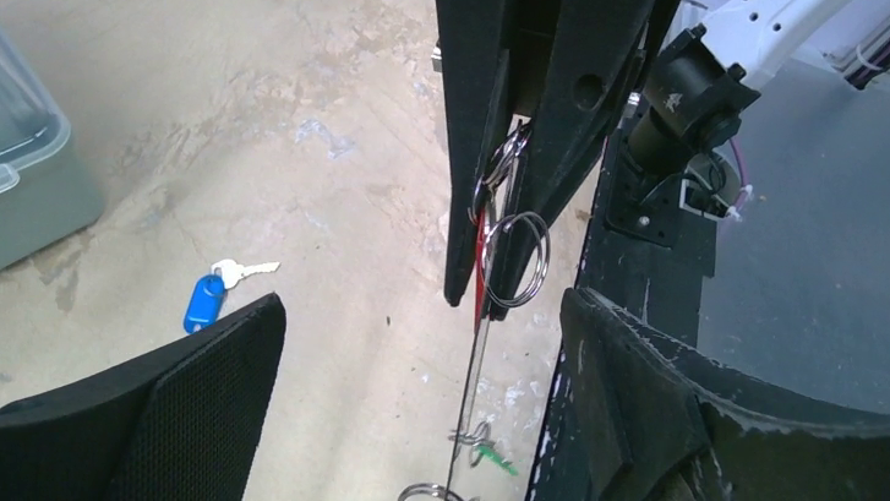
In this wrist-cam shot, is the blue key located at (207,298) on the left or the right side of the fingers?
left
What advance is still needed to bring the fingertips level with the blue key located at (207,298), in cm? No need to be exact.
14
